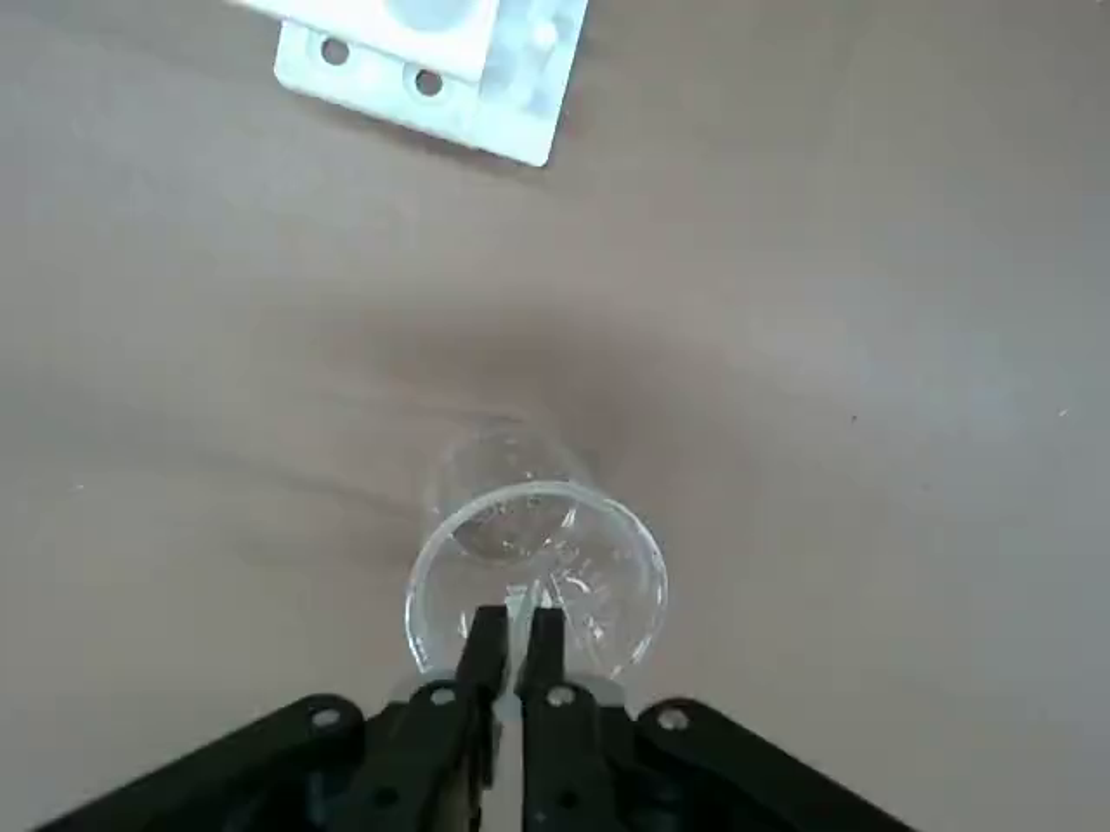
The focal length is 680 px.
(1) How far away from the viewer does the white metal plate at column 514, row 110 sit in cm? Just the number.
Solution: 25.1
